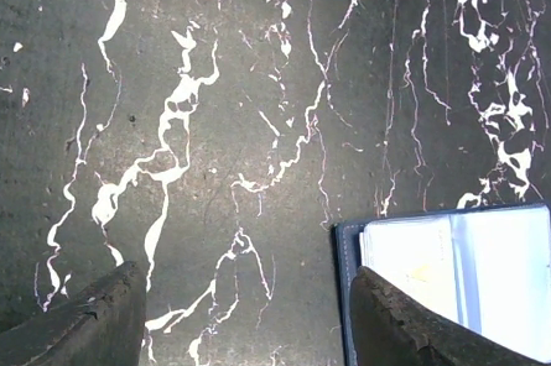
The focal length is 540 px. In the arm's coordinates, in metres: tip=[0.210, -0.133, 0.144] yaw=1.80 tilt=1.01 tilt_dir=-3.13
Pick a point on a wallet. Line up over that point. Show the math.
Wallet: pixel (469, 259)
Where the gripper would land: (163, 271)
Error right in the image ≈ 0.179 m
Error up in the image ≈ 0.006 m
Image right, in the arm's axes = (cos(yaw), sin(yaw)) = (cos(1.80), sin(1.80)) = (-0.227, 0.974)
Image up, in the arm's axes = (-sin(yaw), cos(yaw)) = (-0.974, -0.227)
Move = error right × image right + error up × image up = 0.179 × (-0.227, 0.974) + 0.006 × (-0.974, -0.227) = (-0.046, 0.173) m
New position = tip + move = (0.210, -0.133) + (-0.046, 0.173) = (0.164, 0.040) m
Distance to move = √((-0.046)² + 0.173²) = 0.179 m
Lined up before moving (within 0.02 m)? 0.179 ≥ 0.02, so no
